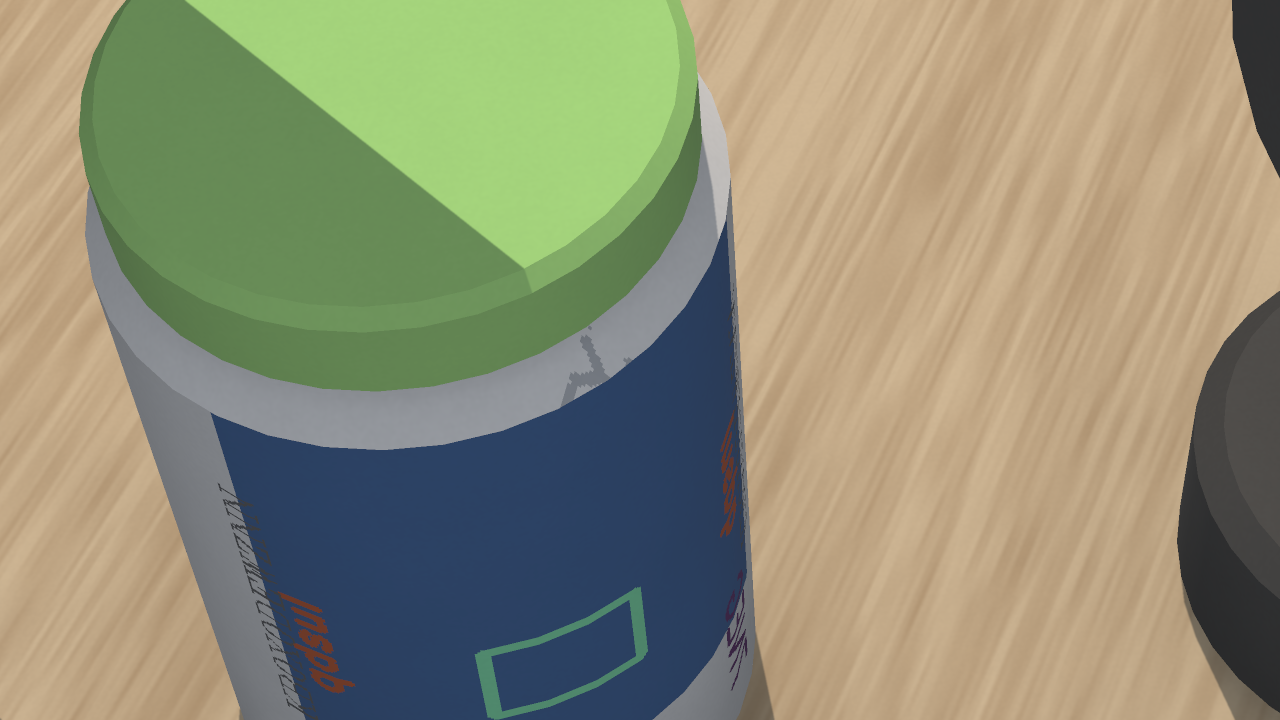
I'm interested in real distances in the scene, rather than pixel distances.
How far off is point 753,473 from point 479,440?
0.136 metres

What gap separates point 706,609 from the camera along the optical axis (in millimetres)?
390

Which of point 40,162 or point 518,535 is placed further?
point 40,162

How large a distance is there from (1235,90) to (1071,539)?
99 millimetres

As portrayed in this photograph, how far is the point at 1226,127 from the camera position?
496mm

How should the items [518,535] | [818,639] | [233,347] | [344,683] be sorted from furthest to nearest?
[818,639] → [344,683] → [518,535] → [233,347]

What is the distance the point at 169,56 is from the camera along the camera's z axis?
0.339 m

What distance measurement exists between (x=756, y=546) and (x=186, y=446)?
129 millimetres

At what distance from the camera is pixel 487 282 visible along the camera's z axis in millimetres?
315

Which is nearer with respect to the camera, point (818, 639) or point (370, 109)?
point (370, 109)

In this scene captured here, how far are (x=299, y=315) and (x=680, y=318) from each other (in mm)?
48

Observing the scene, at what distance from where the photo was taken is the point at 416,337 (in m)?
0.316

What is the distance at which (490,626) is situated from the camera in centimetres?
35.9

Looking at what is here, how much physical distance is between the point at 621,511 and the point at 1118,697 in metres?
0.112

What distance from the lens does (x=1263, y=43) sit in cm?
35.4

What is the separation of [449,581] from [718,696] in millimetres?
73

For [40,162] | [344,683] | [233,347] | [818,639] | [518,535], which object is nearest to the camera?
[233,347]

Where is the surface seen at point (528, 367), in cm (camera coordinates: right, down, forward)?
(-1.3, 0.1, 32.8)

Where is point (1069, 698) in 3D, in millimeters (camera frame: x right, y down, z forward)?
(64, 51, 431)

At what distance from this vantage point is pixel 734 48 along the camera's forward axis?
51.4 centimetres

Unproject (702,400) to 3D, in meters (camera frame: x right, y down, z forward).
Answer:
(0.008, 0.005, 0.356)

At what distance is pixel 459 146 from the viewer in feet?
1.074
